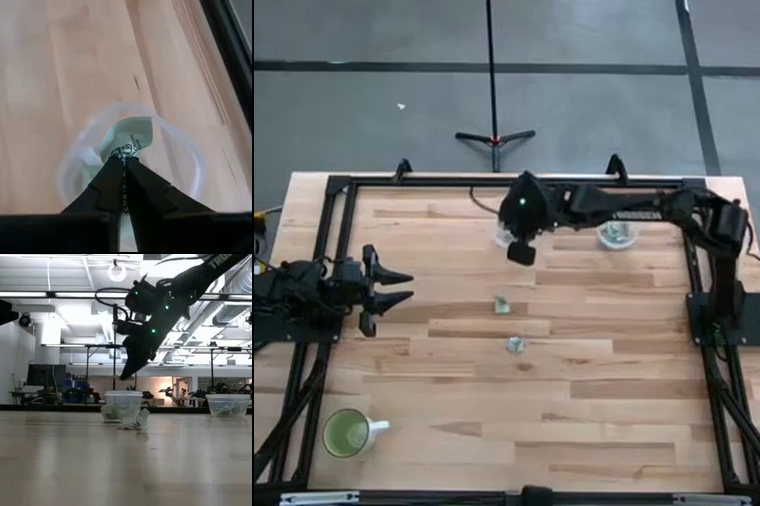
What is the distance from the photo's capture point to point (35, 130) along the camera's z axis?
0.19m

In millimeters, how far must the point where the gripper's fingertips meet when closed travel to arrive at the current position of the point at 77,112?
107

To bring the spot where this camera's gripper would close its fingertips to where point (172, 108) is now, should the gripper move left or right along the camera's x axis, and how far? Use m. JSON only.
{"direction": "right", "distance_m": 0.046}

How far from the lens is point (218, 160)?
226 millimetres

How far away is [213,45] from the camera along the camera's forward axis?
10.64 inches

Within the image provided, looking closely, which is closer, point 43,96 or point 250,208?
point 43,96

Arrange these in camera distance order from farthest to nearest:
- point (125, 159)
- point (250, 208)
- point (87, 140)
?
point (250, 208)
point (87, 140)
point (125, 159)

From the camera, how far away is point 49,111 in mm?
195

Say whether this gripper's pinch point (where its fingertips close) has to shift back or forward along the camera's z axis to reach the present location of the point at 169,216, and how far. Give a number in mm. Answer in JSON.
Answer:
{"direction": "back", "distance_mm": 53}

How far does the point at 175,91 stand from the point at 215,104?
0.144ft

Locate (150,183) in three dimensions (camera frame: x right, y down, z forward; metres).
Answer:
(0.008, 0.019, 0.077)

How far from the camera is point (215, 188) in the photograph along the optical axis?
0.22 metres

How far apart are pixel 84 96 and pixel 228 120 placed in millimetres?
148

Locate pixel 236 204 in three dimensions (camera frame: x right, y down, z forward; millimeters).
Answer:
(100, 71, 218)

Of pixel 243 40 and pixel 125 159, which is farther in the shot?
pixel 243 40

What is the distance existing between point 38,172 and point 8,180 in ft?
0.08

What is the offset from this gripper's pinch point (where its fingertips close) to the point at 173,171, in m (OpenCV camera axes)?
(0.044, 0.023, 0.101)

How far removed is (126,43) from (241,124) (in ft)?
0.48

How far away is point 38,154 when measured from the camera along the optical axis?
0.18 meters

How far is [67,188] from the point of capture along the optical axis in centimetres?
18.1

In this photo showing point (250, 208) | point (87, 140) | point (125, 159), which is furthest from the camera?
point (250, 208)

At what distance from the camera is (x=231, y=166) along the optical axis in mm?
228

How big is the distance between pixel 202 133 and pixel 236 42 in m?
0.12

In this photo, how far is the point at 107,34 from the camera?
0.24 metres

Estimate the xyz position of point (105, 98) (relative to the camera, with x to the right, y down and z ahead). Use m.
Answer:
(-0.020, -0.025, 0.214)

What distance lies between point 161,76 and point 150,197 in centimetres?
18.8

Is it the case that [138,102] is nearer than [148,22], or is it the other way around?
[138,102]
